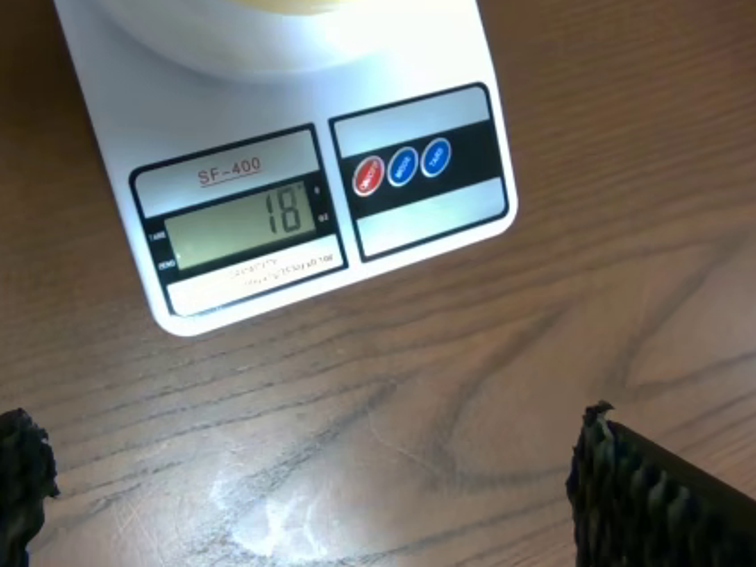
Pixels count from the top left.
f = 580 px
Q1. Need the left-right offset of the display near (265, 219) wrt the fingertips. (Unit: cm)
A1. 2 centimeters left.

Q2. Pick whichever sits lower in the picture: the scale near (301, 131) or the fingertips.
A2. The fingertips.

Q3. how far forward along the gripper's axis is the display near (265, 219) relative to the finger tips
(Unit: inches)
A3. About 5 inches.

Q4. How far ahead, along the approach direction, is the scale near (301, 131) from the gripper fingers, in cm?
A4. About 14 centimeters.

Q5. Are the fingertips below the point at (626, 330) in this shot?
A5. Yes.

